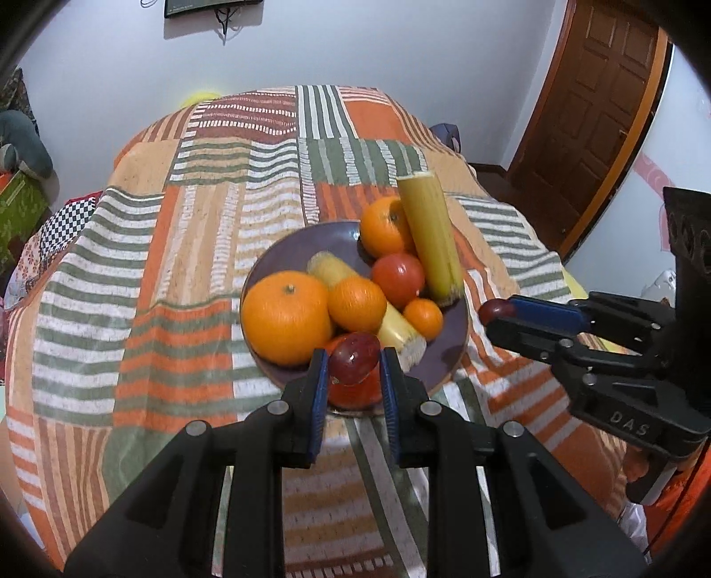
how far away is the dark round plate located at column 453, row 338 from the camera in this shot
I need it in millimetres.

about 212 millimetres

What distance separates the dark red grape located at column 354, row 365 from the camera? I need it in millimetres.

about 111 millimetres

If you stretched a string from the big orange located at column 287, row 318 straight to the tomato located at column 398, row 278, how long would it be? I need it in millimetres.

about 94 millimetres

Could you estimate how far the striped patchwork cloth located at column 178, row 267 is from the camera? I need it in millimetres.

about 231 millimetres

